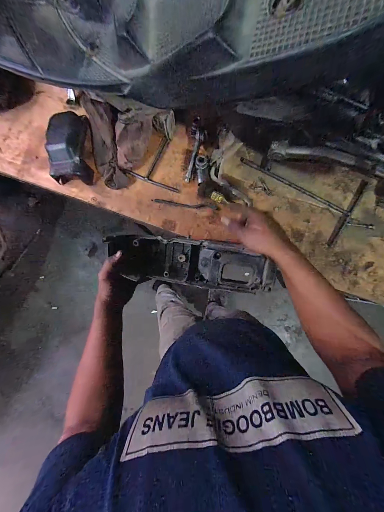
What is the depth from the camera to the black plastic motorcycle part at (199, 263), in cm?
46.2
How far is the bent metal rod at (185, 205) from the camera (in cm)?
57.0
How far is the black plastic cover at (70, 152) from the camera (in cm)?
55.7
